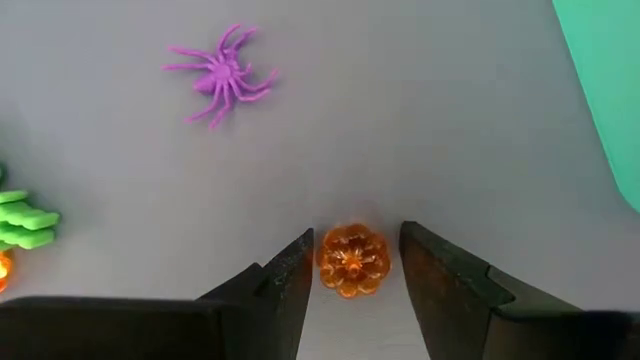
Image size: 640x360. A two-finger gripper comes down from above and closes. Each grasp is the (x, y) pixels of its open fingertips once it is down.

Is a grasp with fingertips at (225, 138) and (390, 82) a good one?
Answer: No

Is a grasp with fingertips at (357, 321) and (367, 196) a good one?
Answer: Yes

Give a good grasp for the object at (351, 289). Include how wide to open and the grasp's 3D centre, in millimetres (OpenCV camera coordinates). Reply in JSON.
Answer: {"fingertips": [[286, 277], [421, 243]], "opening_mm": 45, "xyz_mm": [10, 25, 104]}

